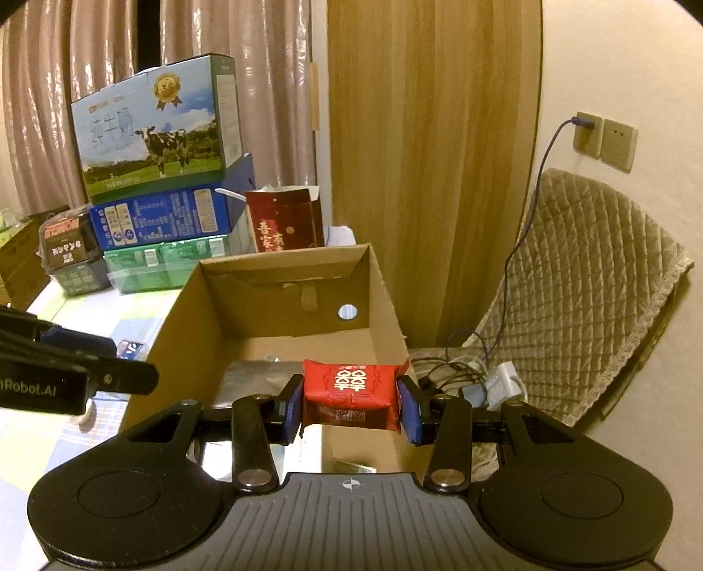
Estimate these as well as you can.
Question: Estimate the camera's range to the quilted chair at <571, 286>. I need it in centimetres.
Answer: 49.7

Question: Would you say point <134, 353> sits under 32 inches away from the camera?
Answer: yep

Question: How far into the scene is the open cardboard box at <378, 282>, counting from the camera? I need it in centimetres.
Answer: 31.8

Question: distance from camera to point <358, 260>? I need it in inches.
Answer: 14.3

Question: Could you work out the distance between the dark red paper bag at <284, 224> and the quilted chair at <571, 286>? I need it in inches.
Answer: 19.6

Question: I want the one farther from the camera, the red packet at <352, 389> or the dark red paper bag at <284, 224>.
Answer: dark red paper bag

